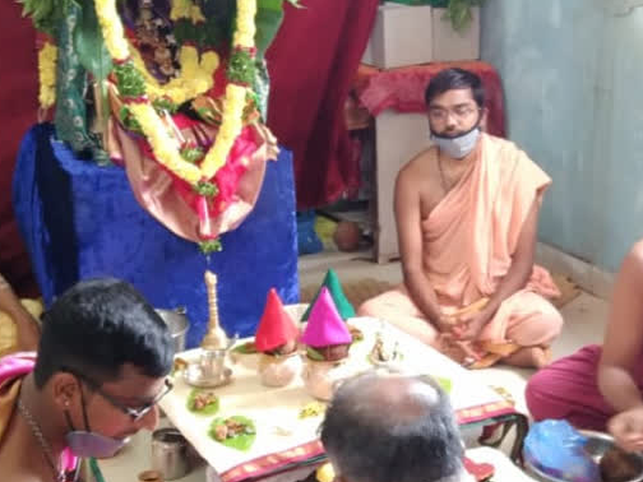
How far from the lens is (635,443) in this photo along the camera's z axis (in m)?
3.22

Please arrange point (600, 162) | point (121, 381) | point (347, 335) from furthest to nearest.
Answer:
point (600, 162) > point (347, 335) > point (121, 381)

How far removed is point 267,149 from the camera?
14.9 ft

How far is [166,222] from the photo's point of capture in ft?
14.2

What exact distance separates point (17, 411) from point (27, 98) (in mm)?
3470

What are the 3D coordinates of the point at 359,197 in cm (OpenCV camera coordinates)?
(25, -29, 650)

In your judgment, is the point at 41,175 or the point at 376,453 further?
the point at 41,175

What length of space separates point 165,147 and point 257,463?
1.77 metres

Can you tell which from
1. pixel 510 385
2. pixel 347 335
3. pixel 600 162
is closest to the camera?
pixel 347 335

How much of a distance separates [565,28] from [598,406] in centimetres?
254

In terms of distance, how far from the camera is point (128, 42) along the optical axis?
443cm

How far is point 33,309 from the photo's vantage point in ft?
15.6

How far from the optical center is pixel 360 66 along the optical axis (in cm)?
603

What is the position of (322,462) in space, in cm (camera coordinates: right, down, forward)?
(0, 69, 303)

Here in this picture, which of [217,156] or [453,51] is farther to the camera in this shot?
[453,51]

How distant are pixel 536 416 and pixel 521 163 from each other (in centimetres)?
154

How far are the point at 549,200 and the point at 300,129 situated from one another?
1558 mm

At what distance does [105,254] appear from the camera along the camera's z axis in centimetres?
433

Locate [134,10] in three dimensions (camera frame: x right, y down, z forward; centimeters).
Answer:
(-86, -106, 455)

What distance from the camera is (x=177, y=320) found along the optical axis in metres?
4.14

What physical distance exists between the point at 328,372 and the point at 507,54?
10.7ft

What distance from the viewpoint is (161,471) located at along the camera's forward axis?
3.48m

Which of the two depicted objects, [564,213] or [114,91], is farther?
[564,213]
